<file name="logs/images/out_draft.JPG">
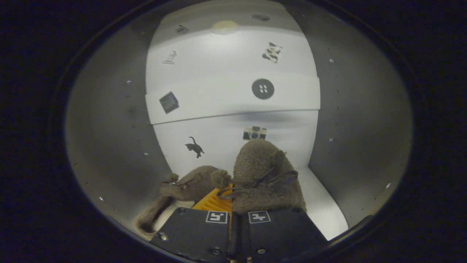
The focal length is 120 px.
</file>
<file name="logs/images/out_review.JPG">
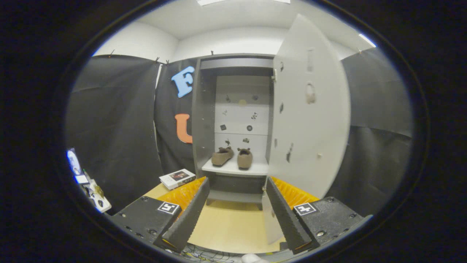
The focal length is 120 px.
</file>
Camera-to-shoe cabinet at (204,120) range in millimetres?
around 596 millimetres
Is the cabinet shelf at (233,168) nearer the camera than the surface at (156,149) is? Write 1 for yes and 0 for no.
1
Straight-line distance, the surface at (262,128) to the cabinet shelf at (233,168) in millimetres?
around 342 millimetres
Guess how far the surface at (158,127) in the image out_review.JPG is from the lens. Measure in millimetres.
around 1074 millimetres
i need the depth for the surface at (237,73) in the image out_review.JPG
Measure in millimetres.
around 628 millimetres
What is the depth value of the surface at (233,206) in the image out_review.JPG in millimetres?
around 638 millimetres
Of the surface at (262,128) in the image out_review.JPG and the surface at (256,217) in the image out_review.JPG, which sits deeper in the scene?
the surface at (262,128) in the image out_review.JPG
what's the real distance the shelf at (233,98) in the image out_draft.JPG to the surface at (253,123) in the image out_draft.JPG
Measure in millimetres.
around 59 millimetres
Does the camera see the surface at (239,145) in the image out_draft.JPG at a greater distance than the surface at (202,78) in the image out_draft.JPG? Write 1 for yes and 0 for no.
1
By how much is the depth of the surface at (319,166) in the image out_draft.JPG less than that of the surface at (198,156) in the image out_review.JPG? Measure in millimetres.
332 millimetres
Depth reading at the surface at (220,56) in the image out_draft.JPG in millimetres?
around 162 millimetres
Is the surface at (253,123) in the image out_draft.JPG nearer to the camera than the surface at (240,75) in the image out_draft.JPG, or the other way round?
the surface at (240,75) in the image out_draft.JPG
